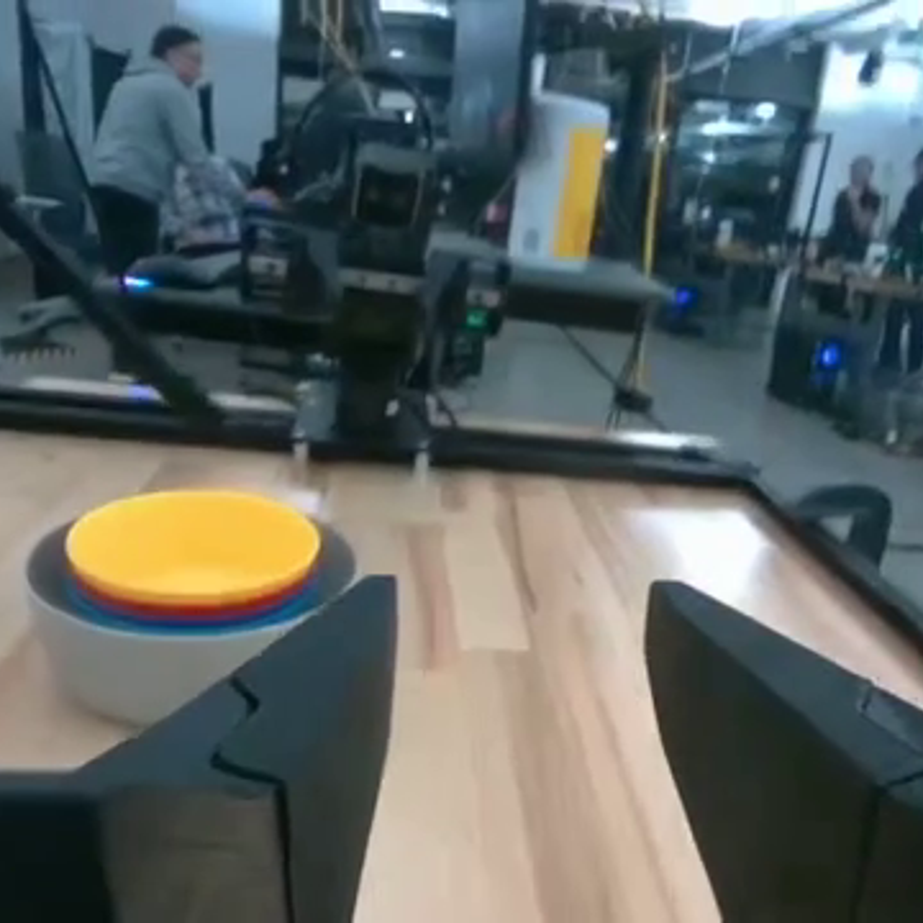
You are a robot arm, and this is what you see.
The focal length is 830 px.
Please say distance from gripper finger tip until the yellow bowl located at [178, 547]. roughly 35.6cm
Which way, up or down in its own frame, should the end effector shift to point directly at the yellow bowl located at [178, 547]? down
